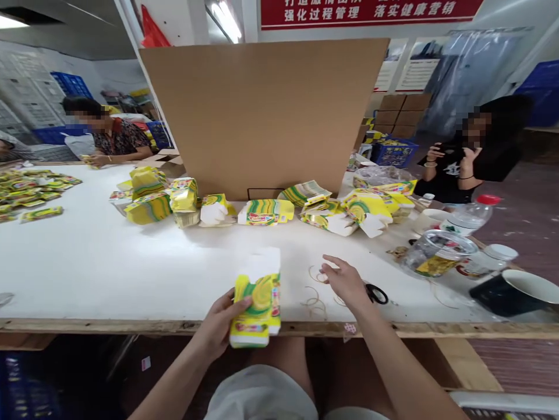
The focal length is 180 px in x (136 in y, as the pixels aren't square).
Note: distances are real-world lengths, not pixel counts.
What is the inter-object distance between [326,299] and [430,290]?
0.815 ft

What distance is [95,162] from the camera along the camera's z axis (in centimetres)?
109.3

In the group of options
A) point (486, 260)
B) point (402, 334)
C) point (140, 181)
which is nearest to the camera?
point (402, 334)

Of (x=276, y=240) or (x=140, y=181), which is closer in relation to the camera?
(x=276, y=240)

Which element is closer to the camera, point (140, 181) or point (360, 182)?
point (140, 181)

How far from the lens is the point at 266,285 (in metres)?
0.32

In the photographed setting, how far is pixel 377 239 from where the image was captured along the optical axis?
1.951 ft

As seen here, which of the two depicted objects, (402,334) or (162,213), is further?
(162,213)

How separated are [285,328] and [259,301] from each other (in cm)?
11.1

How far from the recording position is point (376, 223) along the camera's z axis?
554mm

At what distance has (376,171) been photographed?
2.781 feet

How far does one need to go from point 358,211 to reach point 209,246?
19.20 inches

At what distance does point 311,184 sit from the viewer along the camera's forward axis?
61.7 cm

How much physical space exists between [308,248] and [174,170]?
940 millimetres

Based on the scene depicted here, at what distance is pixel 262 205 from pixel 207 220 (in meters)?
0.20

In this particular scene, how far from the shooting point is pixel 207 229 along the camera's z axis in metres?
0.60

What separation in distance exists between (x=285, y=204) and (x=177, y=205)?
0.36 m

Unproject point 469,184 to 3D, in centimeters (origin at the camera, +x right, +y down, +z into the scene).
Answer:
(108.6, -19.9, 113.4)

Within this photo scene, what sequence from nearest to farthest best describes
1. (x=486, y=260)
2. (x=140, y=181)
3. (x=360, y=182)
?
(x=486, y=260) → (x=140, y=181) → (x=360, y=182)

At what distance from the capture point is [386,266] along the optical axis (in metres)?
0.50

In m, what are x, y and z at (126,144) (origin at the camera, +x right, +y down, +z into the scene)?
(-1.145, -0.652, 1.252)

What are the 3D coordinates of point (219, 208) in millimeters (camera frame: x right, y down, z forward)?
(-205, -8, 602)

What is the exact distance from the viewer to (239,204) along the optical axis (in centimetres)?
74.5
